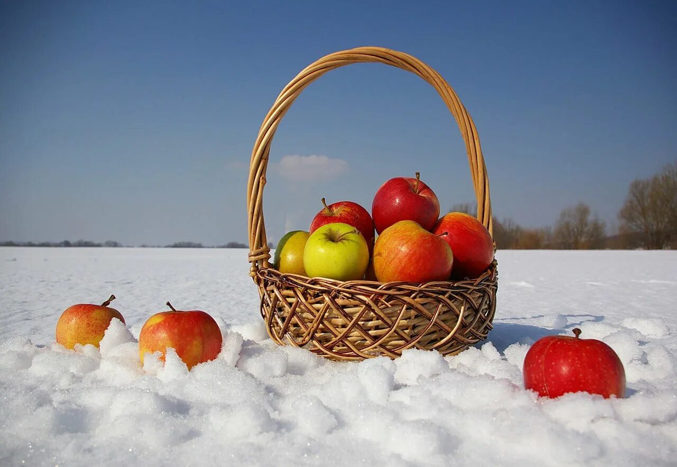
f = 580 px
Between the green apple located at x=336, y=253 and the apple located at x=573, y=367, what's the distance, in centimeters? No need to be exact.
25 centimetres.

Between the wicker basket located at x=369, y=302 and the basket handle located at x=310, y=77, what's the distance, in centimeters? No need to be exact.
28 centimetres.

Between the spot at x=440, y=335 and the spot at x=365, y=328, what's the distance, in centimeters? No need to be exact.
8 centimetres.

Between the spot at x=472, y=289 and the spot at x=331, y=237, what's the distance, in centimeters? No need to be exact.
16 centimetres.

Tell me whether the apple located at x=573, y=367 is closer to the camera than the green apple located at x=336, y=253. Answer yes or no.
Yes.

